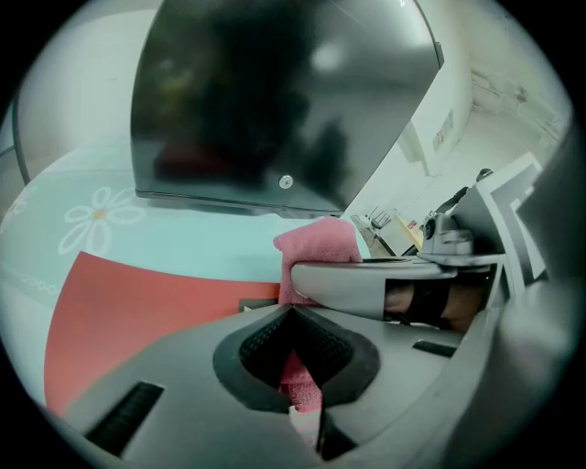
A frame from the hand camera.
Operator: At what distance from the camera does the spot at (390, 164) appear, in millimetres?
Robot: 1176mm.
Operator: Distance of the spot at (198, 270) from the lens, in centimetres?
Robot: 13cm.
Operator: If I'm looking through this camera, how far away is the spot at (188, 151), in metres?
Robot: 0.12m.
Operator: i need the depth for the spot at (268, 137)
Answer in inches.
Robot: 5in.
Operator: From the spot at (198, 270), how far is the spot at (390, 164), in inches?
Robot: 68in.
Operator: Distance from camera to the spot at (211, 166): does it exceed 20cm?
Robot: No.
